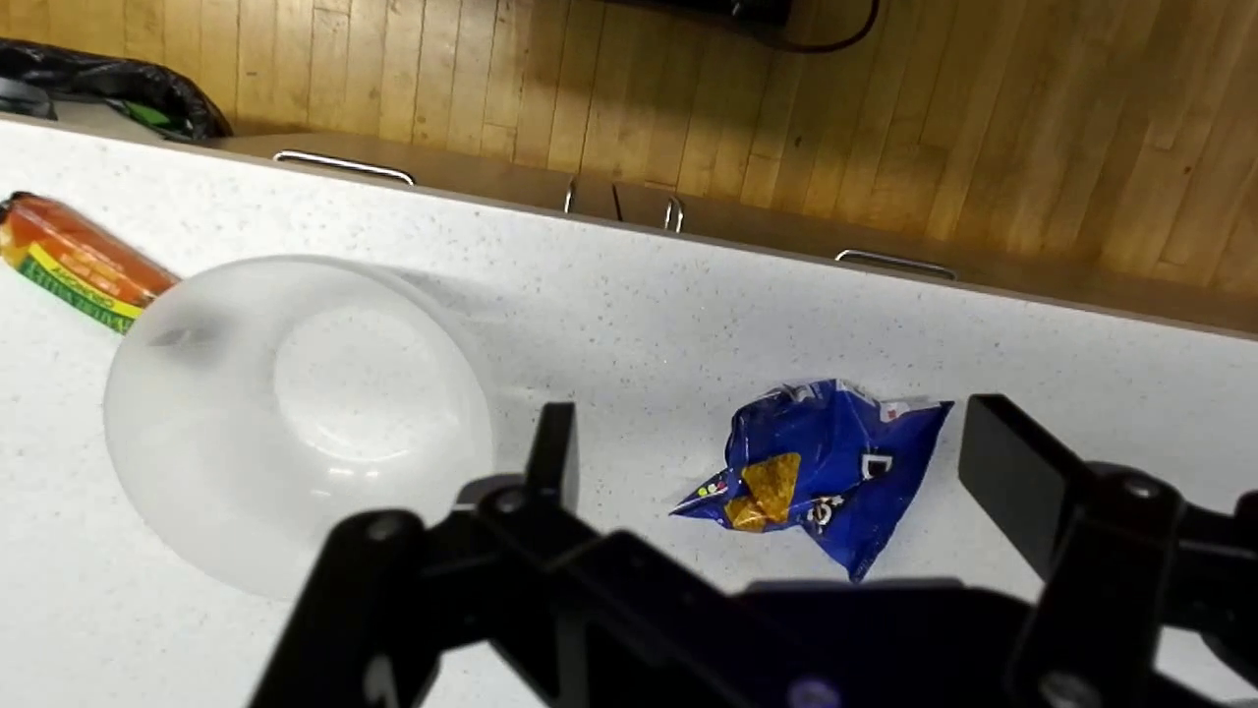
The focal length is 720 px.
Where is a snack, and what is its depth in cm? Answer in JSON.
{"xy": [828, 448], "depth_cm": 44.9}
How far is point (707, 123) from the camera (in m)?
1.272
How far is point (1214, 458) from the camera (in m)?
0.507
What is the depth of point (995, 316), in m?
0.467
